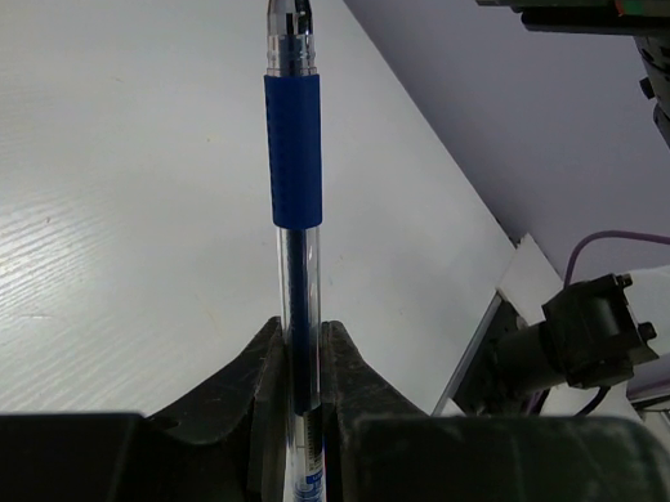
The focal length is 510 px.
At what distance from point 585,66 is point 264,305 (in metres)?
0.536

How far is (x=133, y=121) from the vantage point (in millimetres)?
347

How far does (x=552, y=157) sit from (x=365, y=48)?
0.962ft

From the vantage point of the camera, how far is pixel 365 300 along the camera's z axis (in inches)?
16.84

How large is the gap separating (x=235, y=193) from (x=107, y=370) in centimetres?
16.9

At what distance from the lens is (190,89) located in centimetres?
40.2

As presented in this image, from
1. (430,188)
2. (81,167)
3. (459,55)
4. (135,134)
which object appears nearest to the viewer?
(81,167)

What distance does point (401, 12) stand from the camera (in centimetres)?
72.1

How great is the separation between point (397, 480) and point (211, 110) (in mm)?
410

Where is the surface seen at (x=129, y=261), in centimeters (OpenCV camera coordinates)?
(-12.1, 0.7, 29.4)

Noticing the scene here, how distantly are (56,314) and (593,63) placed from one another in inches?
25.82

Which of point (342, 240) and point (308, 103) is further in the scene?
point (342, 240)

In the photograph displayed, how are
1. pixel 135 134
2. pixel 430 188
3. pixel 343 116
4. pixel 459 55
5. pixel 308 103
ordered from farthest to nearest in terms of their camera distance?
pixel 459 55 → pixel 430 188 → pixel 343 116 → pixel 135 134 → pixel 308 103

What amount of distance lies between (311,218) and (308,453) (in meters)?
0.063

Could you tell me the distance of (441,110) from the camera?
0.745 metres

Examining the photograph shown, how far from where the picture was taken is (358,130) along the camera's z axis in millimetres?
556

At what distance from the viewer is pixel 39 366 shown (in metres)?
0.235

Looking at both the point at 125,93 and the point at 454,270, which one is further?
the point at 454,270

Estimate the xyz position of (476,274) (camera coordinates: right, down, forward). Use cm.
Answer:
(16.4, 2.8, 59.0)

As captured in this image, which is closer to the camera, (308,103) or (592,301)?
(308,103)

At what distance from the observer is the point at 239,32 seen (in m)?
0.486

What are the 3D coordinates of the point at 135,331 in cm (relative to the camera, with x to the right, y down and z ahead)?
(-11.1, 4.5, 27.7)

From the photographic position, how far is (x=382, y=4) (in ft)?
2.394
